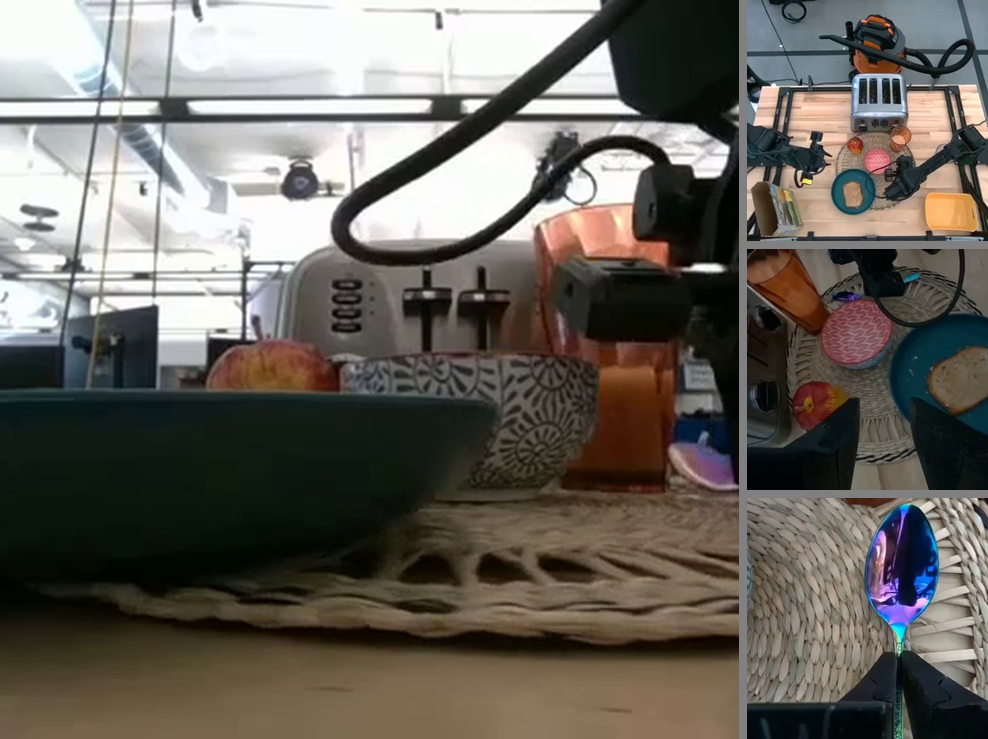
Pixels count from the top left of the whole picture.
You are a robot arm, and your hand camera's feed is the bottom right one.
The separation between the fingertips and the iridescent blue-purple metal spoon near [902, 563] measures 0.046 metres.
